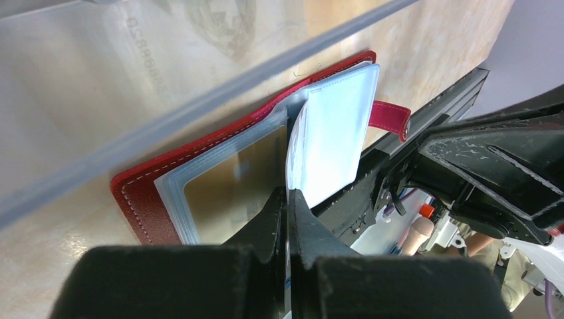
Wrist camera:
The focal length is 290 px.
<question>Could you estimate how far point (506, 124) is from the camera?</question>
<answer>0.158 m.</answer>
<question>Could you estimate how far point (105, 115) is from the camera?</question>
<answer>0.084 m.</answer>
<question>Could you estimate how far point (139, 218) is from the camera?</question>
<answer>0.106 m.</answer>
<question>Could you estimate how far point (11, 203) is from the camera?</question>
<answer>0.076 m.</answer>
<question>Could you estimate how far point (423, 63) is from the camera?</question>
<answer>0.261 m.</answer>
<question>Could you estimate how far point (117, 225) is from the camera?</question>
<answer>0.104 m.</answer>
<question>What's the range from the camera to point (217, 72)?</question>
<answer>0.105 m.</answer>
